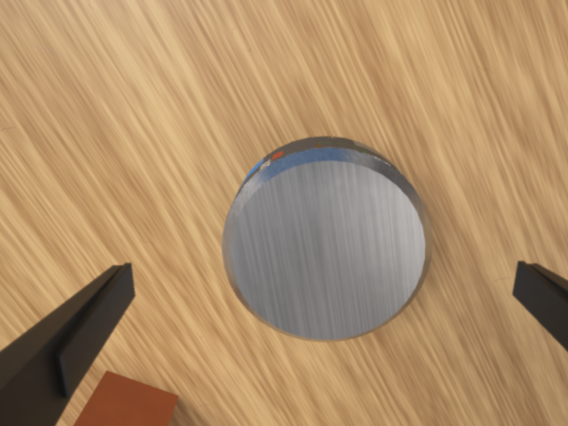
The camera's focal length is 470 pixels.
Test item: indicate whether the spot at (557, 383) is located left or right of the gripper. Right.
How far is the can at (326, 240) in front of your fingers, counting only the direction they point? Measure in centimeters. 6.6 cm.
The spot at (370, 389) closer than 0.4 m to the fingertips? Yes.
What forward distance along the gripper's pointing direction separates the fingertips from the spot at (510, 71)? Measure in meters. 0.099 m.
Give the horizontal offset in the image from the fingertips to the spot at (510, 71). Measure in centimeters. Right by 8.4 cm.
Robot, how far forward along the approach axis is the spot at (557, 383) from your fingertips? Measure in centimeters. 9.9 cm.
